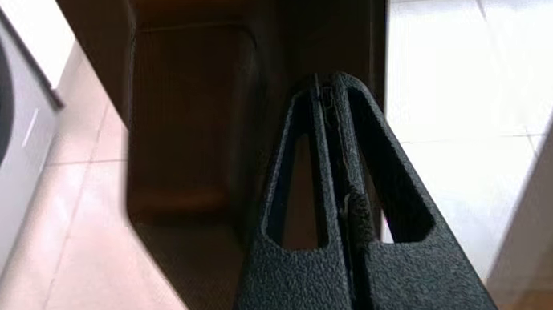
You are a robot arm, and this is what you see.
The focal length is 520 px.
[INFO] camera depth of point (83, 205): 1325 millimeters
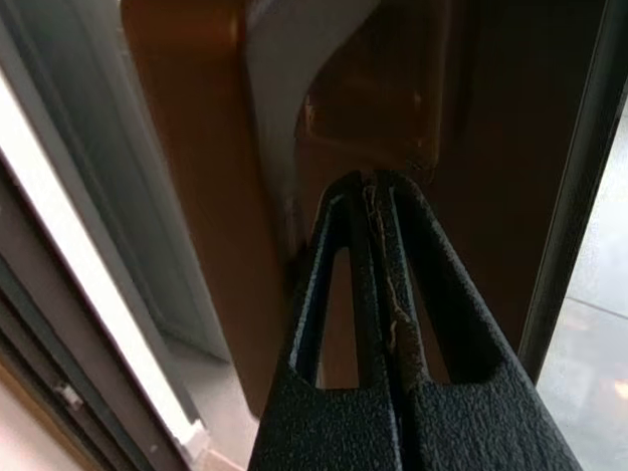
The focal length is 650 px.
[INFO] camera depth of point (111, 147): 810 millimeters
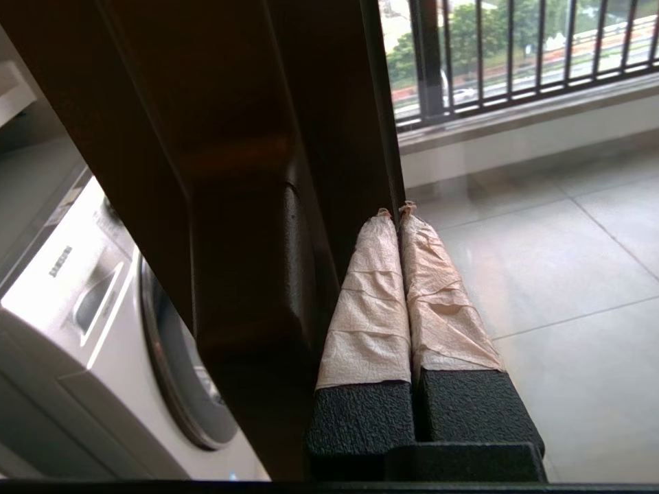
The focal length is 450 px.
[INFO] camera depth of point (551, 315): 1281 millimeters
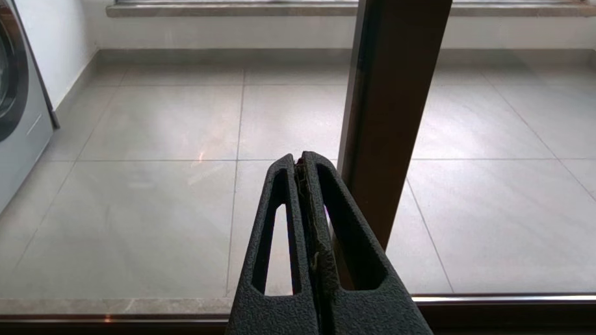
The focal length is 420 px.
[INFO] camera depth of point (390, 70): 546 millimeters
